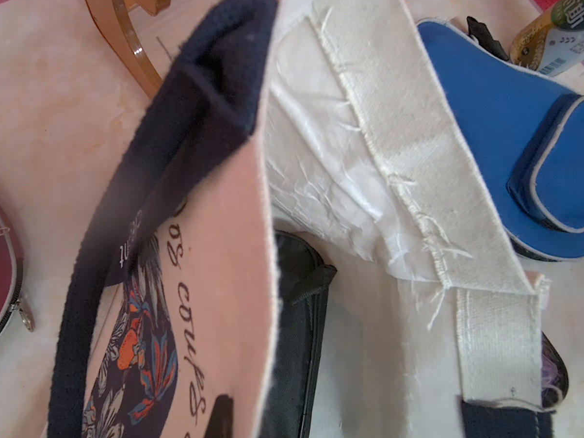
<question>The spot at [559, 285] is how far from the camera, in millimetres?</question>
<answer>I'd estimate 409mm.</answer>
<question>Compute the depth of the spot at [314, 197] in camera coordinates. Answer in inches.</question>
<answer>About 8.0in.</answer>
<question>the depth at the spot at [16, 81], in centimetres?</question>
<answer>Estimated at 29.5cm.</answer>
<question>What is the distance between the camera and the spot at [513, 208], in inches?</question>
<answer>Roughly 14.4in from the viewpoint.</answer>
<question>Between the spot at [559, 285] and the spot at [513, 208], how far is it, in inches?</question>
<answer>About 4.4in apart.</answer>
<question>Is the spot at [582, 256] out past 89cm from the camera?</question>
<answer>No</answer>
